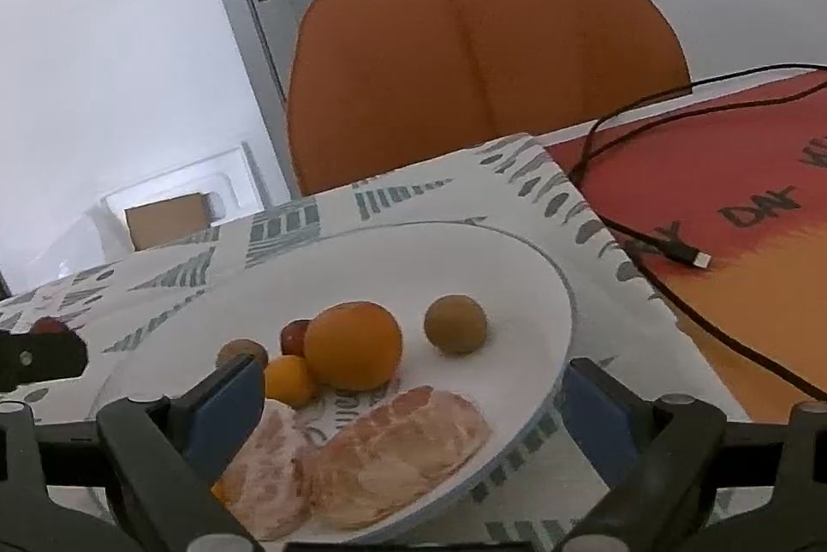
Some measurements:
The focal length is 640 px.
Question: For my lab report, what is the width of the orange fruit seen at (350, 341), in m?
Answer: 0.042 m or so.

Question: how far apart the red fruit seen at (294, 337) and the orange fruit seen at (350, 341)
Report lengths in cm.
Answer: I'd say 4.0 cm.

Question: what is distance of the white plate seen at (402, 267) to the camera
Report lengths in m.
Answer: 0.322 m or so.

